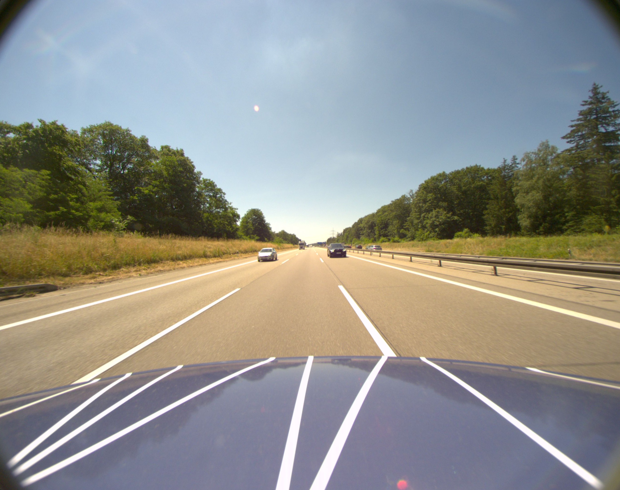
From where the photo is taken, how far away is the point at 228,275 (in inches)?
513

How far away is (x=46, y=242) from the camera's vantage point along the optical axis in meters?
11.4

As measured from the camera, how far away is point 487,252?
1301 inches

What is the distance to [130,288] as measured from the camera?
32.6 ft

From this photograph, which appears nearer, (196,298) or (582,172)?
(196,298)

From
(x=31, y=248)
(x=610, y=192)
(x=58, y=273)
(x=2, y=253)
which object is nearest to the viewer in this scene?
(x=2, y=253)

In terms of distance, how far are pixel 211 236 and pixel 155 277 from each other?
132 feet

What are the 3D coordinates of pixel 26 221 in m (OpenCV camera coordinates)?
(-24.38, -2.21, 18.67)

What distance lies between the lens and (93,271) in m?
12.2

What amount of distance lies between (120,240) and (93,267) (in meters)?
5.15

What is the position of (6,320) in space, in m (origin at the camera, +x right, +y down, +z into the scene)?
(-8.07, 1.92, 5.76)

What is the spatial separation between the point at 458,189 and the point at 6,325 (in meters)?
83.4

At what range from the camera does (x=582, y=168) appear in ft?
138

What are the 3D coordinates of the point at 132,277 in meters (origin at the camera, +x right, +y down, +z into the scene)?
(-10.57, 1.76, 12.84)

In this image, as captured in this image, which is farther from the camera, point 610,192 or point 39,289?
point 610,192

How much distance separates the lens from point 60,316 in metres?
6.03

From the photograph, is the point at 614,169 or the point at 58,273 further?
the point at 614,169

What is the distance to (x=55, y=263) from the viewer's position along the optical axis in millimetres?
10907

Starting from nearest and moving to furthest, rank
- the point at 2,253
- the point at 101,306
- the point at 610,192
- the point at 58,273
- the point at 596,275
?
the point at 596,275 < the point at 101,306 < the point at 2,253 < the point at 58,273 < the point at 610,192

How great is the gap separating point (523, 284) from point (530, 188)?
168ft

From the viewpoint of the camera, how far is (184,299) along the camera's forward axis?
735 cm

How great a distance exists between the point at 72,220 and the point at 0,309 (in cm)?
2197

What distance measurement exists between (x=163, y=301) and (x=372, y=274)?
9054 millimetres
